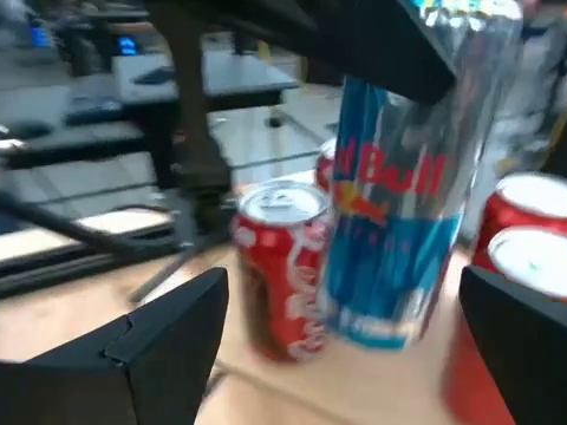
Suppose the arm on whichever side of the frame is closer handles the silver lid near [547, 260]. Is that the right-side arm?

yes

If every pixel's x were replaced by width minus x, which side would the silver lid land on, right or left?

left

